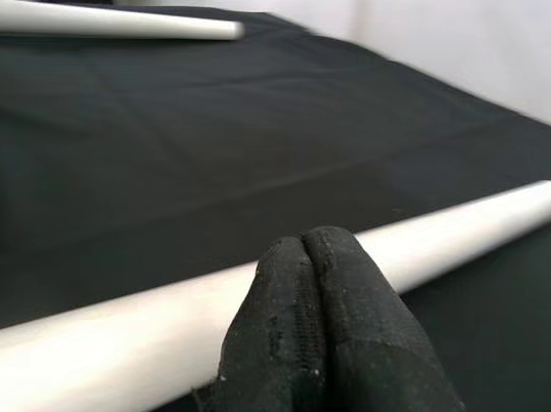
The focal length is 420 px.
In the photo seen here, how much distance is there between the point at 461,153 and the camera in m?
0.50

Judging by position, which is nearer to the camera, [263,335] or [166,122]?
[263,335]

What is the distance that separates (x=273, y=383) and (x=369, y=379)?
14 millimetres

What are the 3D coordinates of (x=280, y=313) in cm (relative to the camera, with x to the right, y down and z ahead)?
(0.1, 1.6, 6.2)

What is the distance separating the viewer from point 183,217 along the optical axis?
1.028 feet

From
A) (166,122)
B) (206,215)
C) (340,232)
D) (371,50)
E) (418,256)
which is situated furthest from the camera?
(371,50)

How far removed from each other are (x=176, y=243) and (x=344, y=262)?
0.23 metres

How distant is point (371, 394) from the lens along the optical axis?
0.06 meters

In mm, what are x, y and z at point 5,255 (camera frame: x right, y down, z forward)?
(-161, 30, 250)

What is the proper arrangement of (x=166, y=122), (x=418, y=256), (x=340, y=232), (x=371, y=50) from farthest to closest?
(x=371, y=50) → (x=166, y=122) → (x=418, y=256) → (x=340, y=232)

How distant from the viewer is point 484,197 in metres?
0.40

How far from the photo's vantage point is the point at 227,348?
67mm

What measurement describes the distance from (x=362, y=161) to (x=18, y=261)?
32.1 cm

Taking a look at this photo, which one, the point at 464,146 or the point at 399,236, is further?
the point at 464,146

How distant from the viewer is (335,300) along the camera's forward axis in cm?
6.4

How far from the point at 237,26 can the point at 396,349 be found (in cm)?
82.4

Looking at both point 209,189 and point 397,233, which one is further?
point 209,189

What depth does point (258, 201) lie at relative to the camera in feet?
1.14

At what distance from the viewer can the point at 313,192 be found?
0.37m

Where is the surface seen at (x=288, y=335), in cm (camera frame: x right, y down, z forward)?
(0.2, 1.9, 6.2)

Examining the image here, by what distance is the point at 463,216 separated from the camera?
0.28m

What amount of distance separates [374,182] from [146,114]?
25.4cm
